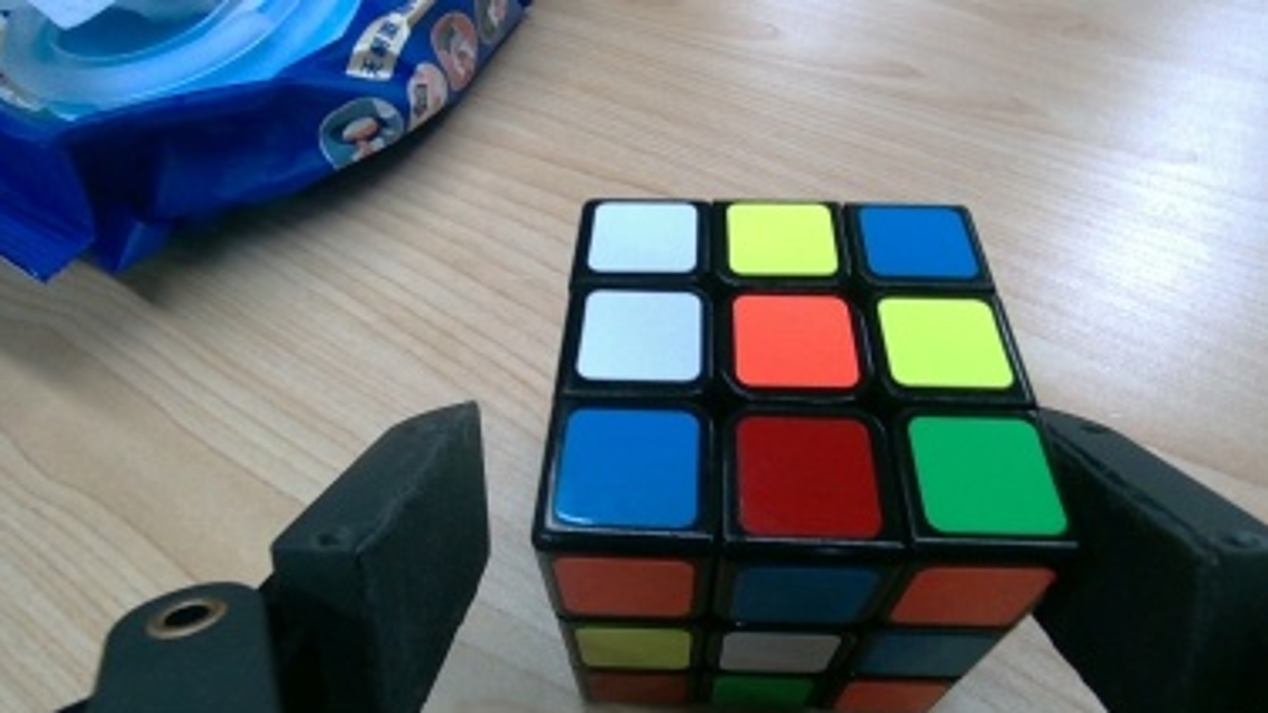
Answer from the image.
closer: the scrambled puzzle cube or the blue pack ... The scrambled puzzle cube
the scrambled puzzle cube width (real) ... 5 cm
